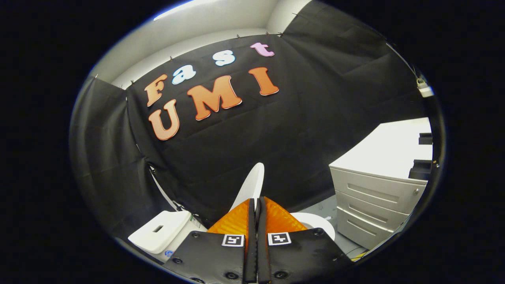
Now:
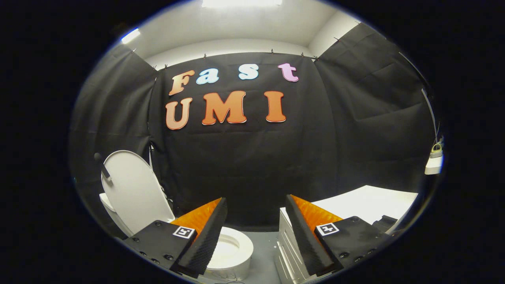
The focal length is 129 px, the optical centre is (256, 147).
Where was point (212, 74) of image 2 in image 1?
[186, 70]
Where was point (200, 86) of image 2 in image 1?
[179, 85]
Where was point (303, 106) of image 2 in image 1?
[290, 75]
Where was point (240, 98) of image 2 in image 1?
[227, 82]
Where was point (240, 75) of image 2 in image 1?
[218, 63]
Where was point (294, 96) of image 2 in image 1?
[277, 67]
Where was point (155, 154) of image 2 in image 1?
[158, 174]
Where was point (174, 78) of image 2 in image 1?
[146, 88]
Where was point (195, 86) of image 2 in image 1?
[174, 87]
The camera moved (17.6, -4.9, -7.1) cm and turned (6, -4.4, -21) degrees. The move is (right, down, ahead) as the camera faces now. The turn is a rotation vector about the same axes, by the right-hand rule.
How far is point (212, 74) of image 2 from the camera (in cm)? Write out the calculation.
Same point in image 1: (186, 70)
Lens distortion: too large to triangulate
Estimated depth: about 107.2 cm
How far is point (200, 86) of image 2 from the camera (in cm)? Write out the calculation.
Same point in image 1: (179, 85)
Lens distortion: too large to triangulate
Estimated depth: about 106.0 cm
